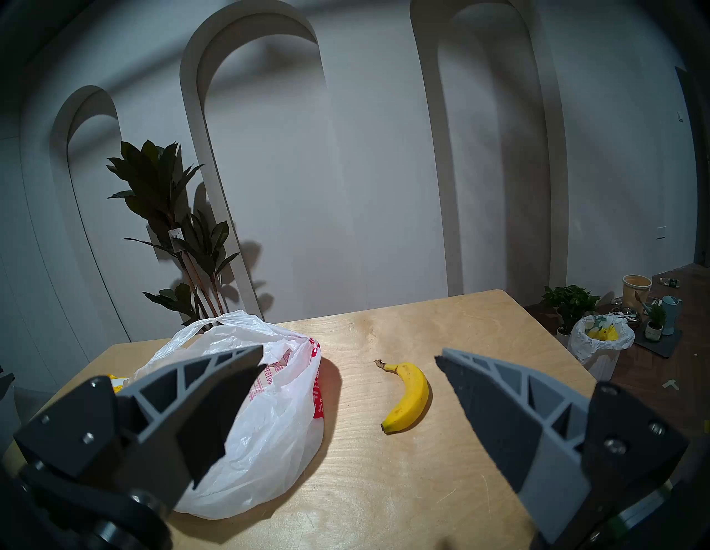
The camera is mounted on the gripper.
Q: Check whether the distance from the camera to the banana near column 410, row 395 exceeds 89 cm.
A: Nope
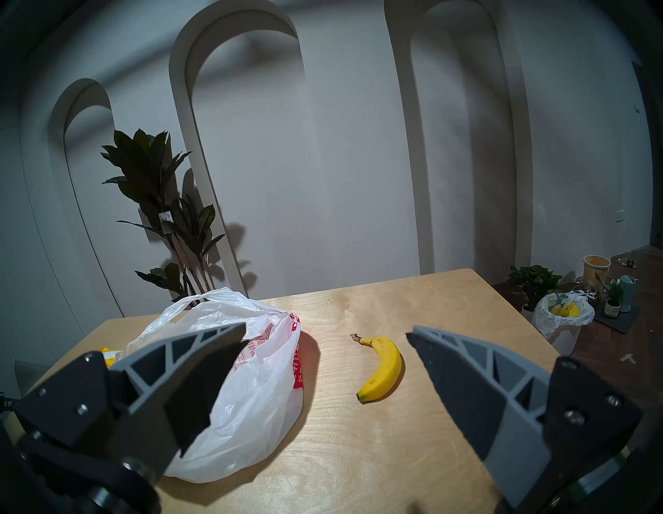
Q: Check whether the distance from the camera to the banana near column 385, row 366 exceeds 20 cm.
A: Yep
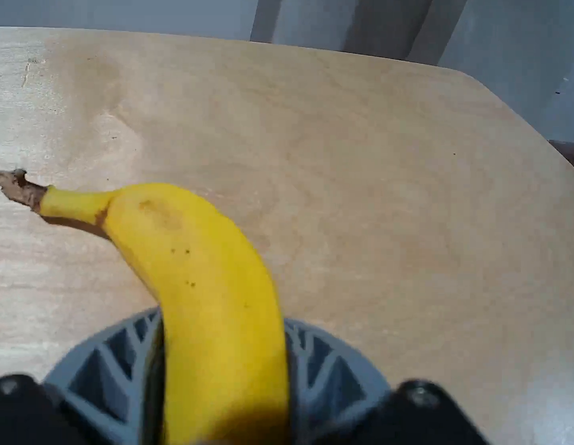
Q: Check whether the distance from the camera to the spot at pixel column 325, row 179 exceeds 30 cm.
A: Nope
